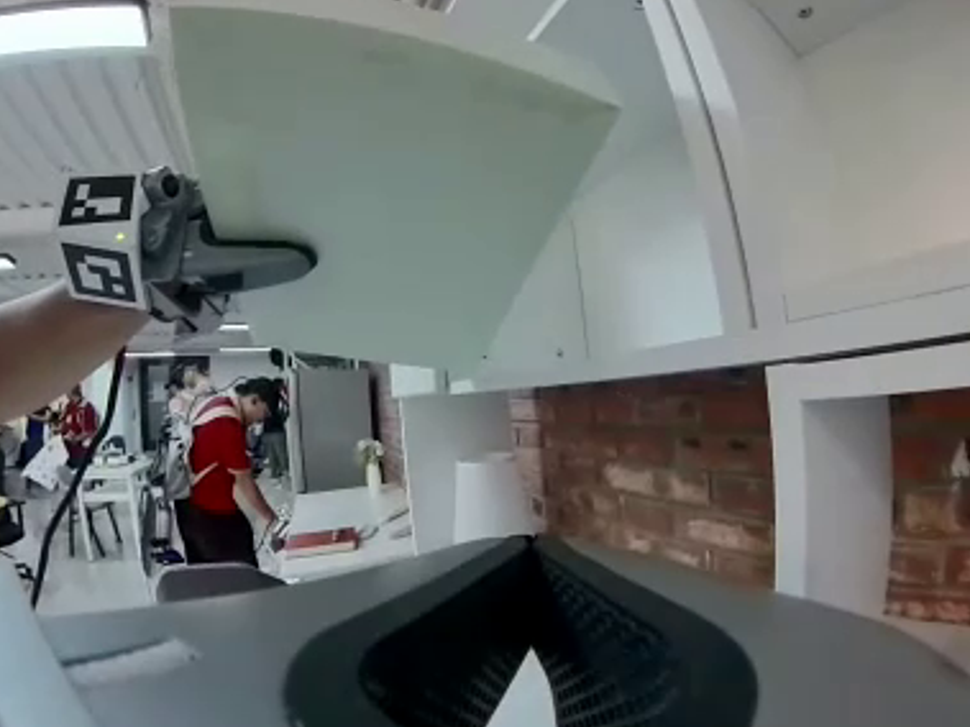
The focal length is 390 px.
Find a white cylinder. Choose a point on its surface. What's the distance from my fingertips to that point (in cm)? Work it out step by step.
Where the fingertips would meet: pixel (517, 527), depth ~ 10.7 cm
White cylinder: pixel (495, 508), depth ~ 65.2 cm
Ahead = object depth - fingertip depth = 65.2 - 10.7 = 54.5 cm
Right of the fingertips ~ -7.5 cm
Down from the fingertips ~ 23.6 cm
Distance = sqrt(ahead**2 + right**2 + down**2) = sqrt(54.5**2 + (-7.5)**2 + 23.6**2) = 59.9 cm
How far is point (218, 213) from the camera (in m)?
0.214
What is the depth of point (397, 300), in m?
0.324
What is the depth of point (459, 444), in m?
0.781
